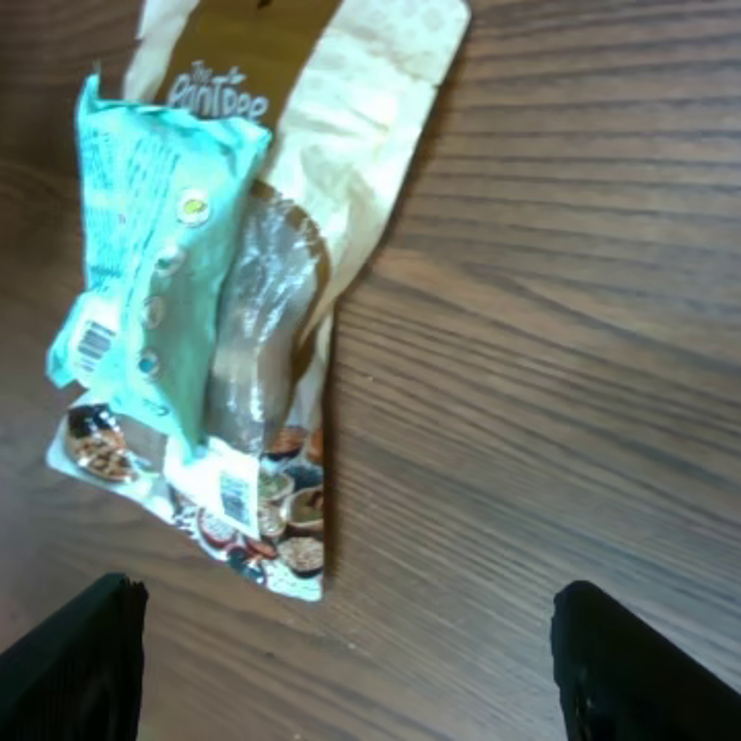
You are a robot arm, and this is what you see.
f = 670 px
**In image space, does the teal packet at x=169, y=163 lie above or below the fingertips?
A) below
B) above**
B)

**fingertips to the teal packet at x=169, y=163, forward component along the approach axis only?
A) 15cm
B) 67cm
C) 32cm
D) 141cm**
A)

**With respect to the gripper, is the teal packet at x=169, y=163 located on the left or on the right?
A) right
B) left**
B)

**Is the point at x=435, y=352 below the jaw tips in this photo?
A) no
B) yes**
A)

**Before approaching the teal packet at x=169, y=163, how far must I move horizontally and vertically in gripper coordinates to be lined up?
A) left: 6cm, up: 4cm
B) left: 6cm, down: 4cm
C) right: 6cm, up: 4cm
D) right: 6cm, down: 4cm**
A)

